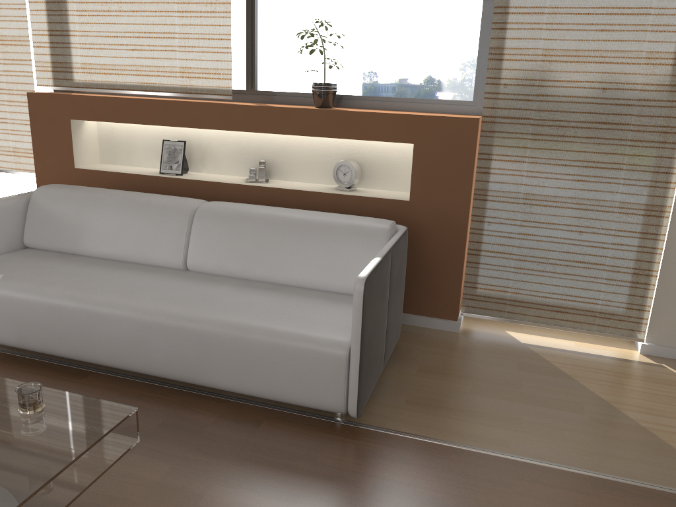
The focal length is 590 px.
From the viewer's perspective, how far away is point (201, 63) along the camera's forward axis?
3502 mm

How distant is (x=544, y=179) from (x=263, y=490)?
2.11 meters

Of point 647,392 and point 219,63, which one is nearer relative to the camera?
point 647,392

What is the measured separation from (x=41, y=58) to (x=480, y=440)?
355 centimetres

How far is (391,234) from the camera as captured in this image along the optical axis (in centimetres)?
282

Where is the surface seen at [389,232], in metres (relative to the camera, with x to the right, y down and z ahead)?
(0.25, -0.10, 2.81)

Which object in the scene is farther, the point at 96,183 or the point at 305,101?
the point at 96,183

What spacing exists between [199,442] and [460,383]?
1238 millimetres

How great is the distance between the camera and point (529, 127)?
3.05m

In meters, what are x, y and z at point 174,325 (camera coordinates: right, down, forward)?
(-0.69, 0.30, 2.48)

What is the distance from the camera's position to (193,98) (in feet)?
12.6

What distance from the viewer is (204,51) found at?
137 inches

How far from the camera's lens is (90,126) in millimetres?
3965

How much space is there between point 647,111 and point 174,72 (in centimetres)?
264

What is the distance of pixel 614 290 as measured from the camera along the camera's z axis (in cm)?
314

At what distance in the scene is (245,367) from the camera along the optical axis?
7.96 ft

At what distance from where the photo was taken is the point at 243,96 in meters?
3.72

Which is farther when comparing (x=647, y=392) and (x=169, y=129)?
(x=169, y=129)

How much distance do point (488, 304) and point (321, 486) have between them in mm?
1694

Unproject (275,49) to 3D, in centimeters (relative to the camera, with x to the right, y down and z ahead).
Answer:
(-39, -126, 362)

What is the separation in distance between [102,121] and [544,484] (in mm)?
3224

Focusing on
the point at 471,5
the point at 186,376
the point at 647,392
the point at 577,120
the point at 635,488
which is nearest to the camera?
the point at 635,488

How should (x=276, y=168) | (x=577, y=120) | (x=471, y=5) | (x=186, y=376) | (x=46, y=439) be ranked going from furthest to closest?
(x=276, y=168), (x=471, y=5), (x=577, y=120), (x=186, y=376), (x=46, y=439)
